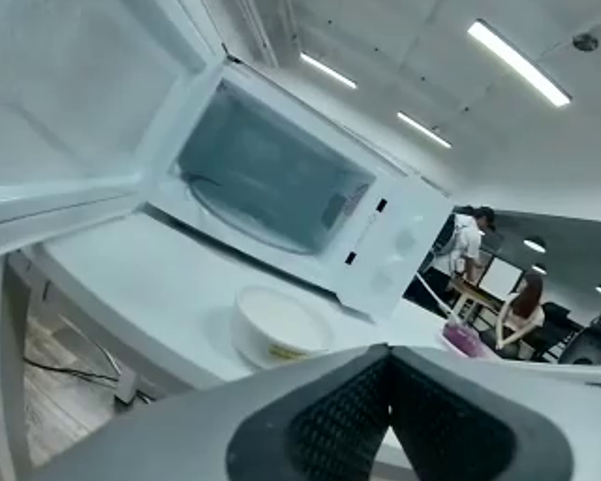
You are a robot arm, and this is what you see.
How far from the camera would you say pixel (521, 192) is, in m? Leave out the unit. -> 3.28
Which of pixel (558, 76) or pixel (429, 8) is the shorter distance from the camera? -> pixel (558, 76)
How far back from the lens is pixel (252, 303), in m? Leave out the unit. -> 0.27
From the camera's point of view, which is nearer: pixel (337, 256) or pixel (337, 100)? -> pixel (337, 256)
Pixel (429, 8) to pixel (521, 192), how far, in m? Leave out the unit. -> 2.98
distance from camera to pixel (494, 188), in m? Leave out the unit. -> 3.87
